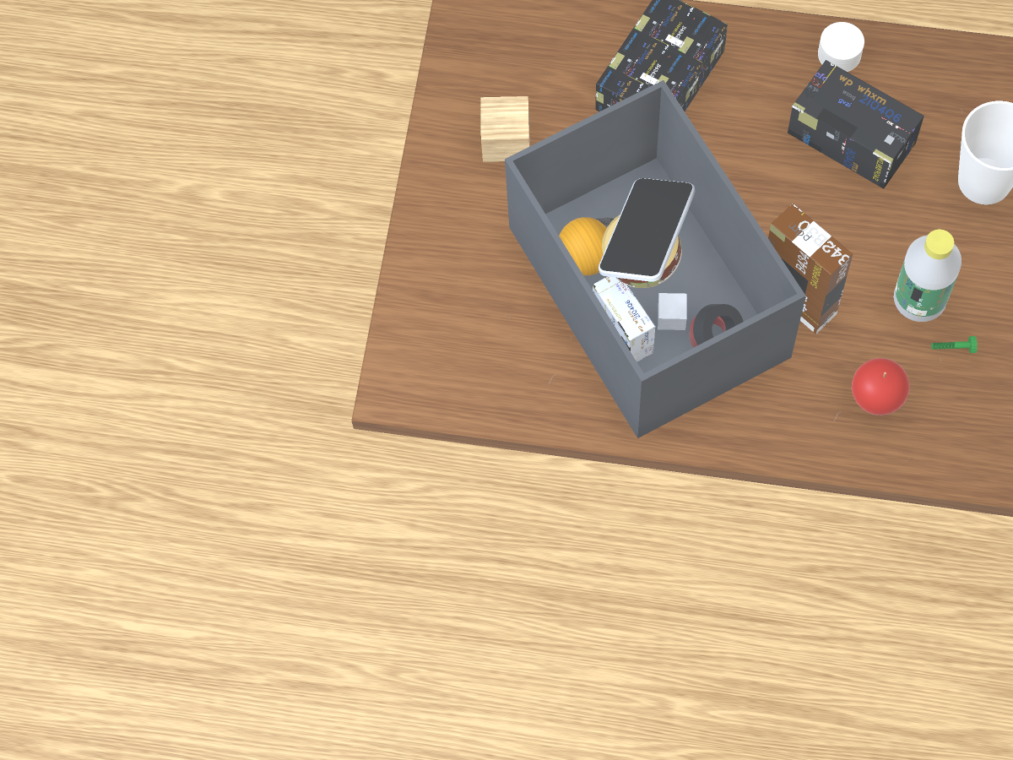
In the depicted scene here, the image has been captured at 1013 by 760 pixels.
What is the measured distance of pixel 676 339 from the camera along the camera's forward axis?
245.4 cm

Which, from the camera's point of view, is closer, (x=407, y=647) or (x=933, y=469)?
(x=933, y=469)

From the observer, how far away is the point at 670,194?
7.802 ft

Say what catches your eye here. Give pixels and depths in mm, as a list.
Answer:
- block [672, 312]: 2433 mm
- box [812, 263]: 2322 mm

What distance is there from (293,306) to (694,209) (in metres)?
1.173

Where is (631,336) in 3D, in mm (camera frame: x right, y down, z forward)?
(137, -48, 2374)

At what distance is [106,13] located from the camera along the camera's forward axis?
374.4 cm

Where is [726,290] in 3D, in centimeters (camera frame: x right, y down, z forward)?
(25.2, -10.3, 247.5)

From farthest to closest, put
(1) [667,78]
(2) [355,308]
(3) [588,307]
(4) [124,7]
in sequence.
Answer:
(4) [124,7] > (2) [355,308] > (1) [667,78] > (3) [588,307]

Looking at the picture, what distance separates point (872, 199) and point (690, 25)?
29.5 centimetres

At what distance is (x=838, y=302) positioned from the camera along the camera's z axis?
242.8 centimetres

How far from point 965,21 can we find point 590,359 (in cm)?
153.3

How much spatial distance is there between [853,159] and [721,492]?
38.50 inches

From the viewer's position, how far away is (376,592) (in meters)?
3.338

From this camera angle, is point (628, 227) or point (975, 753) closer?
point (628, 227)

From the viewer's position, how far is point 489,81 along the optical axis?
259.1 centimetres

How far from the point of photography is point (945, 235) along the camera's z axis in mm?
2335

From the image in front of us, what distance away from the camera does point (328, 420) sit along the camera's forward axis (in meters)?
3.447
